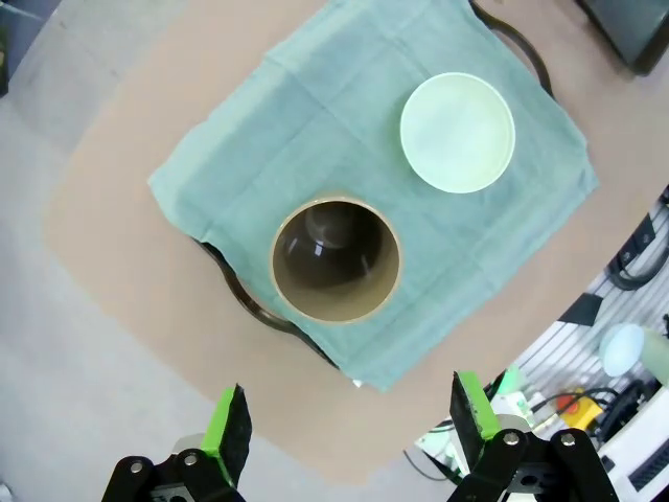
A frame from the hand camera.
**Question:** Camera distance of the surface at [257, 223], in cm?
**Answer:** I'd say 39.7 centimeters.

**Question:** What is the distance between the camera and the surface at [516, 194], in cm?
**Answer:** The surface at [516, 194] sits about 38.3 centimeters away.

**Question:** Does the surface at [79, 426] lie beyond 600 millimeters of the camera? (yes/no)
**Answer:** Yes.

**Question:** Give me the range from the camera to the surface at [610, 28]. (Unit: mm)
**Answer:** Estimated at 333 millimeters.

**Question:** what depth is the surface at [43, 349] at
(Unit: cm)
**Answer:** About 142.2 centimeters from the camera.

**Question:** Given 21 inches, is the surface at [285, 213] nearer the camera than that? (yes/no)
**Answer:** Yes.

